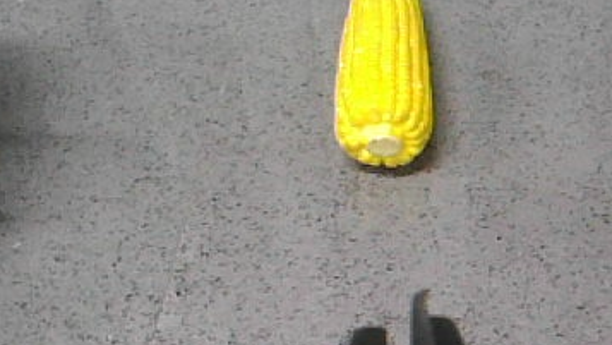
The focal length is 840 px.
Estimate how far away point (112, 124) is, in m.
0.479
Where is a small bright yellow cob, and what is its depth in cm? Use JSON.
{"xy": [383, 81], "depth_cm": 43.3}
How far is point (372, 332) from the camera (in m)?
0.110
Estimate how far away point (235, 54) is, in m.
0.528
